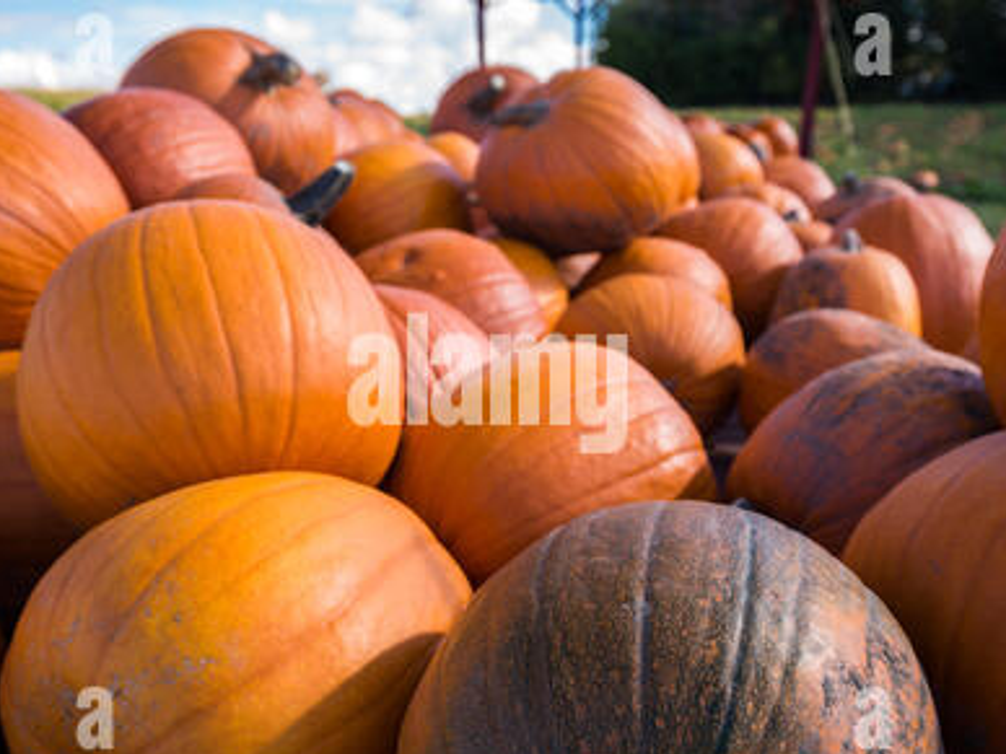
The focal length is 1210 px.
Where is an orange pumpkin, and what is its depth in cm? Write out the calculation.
Position in the image: (234, 633)
Edge pixels: (1, 690), (462, 576)
Apparent size = √((462 - 1)² + (690 - 576)²) = 475 px
True size ≈ 30.5 cm
Distance = focal length × true size / apparent size = 1210 × 30.5 / 475 = 77.7 cm
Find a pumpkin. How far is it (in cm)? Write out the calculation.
Position in the image: (672, 659)
Edge pixels: (429, 669), (916, 659)
Apparent size = √((916 - 429)² + (669 - 659)²) = 487 px
True size ≈ 27.5 cm
Distance = focal length × true size / apparent size = 1210 × 27.5 / 487 = 68.3 cm
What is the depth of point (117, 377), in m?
0.892
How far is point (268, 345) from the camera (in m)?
0.907
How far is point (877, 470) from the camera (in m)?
1.034
